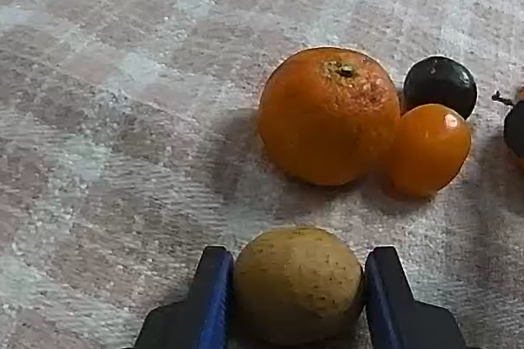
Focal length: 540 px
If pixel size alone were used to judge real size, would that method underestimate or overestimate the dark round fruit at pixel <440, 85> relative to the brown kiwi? Underestimate
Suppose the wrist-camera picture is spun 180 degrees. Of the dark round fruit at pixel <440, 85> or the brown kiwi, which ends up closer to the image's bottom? The dark round fruit
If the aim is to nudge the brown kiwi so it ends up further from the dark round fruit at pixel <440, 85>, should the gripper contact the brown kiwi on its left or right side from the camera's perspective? Right
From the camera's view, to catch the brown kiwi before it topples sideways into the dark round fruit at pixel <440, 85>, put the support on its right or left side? Right
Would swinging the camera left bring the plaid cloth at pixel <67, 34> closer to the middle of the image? Yes
